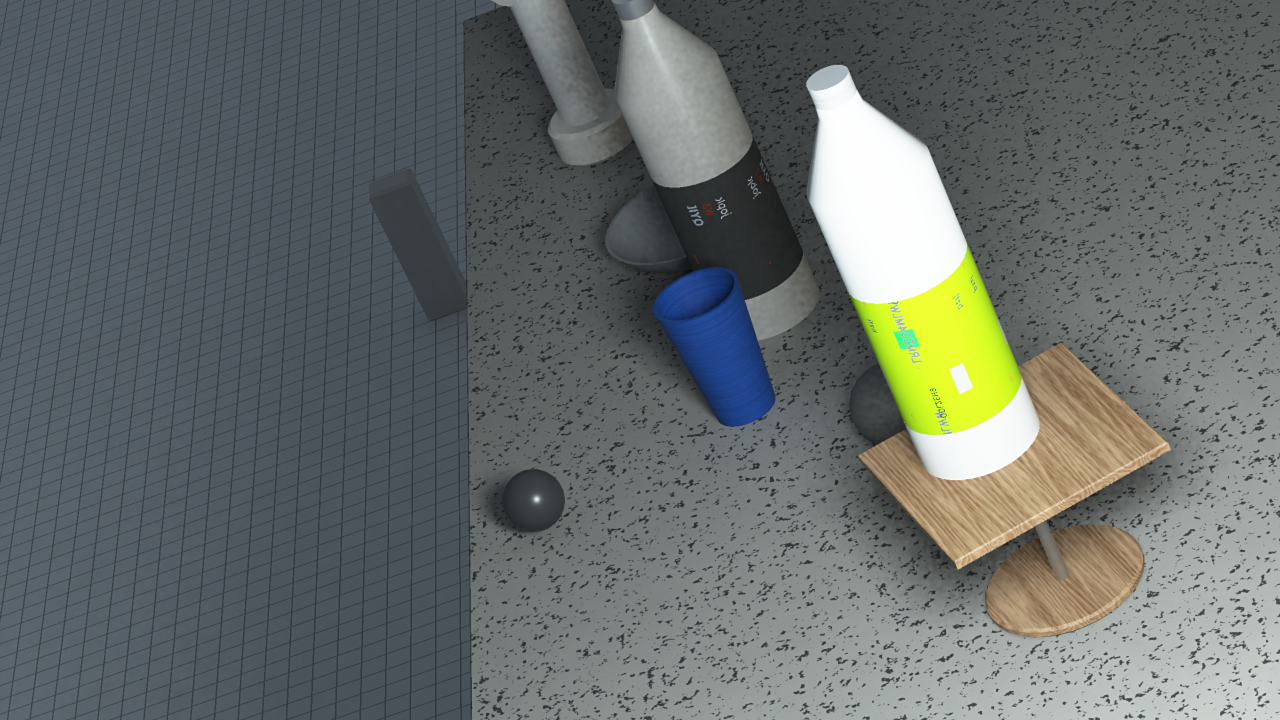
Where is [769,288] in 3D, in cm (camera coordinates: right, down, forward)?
(10.4, -5.7, 354.5)

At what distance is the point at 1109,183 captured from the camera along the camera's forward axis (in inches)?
140.23

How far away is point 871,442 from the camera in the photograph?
3.352 metres

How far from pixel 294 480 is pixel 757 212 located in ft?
6.583

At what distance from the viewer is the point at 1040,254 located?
11.529 feet

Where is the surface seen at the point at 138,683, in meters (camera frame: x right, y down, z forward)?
(-0.589, 0.380, 5.193)

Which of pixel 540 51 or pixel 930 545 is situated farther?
pixel 540 51

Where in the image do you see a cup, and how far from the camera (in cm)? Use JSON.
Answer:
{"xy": [717, 343], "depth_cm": 342.5}

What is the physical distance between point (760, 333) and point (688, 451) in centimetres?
14.3

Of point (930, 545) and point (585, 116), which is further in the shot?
point (585, 116)

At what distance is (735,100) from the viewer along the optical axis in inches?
137.63

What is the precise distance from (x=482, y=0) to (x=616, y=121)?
2462 mm

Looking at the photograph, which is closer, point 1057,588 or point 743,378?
point 1057,588

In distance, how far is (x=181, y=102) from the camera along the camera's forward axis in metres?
6.439

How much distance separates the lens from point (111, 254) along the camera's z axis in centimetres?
612.6

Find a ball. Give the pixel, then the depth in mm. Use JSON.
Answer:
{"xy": [533, 500], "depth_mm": 3429}

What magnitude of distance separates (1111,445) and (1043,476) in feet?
0.168

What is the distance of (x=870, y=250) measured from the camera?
9.743 ft

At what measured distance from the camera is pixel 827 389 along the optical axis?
11.387 feet
